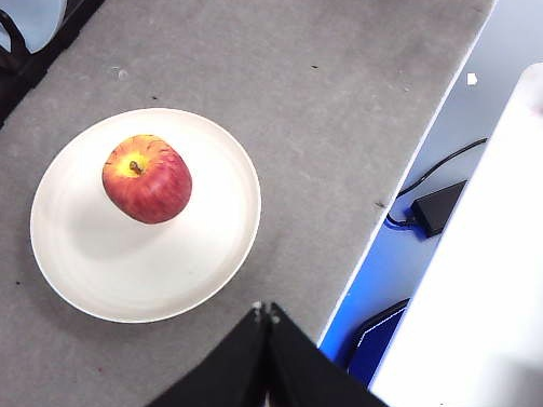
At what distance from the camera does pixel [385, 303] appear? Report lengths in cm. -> Approximately 120.1 cm.
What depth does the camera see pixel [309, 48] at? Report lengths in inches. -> About 20.5 in from the camera.
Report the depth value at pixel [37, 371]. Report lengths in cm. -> Its depth is about 40.5 cm.
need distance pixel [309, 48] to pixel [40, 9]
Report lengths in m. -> ~0.265 m
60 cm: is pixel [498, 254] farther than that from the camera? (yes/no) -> no
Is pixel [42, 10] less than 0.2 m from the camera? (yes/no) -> no
